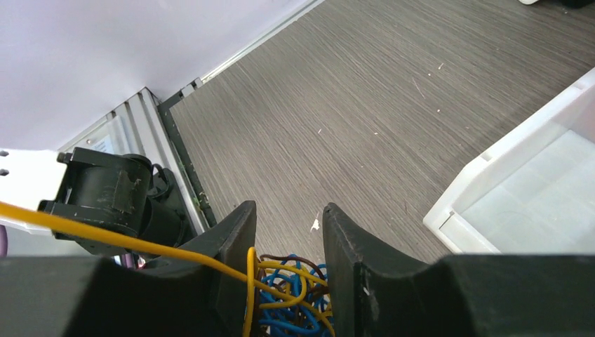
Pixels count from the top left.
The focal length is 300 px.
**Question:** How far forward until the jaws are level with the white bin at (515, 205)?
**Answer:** That'd be 0.068 m.

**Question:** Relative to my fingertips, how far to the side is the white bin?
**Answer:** About 0.203 m right, I think.

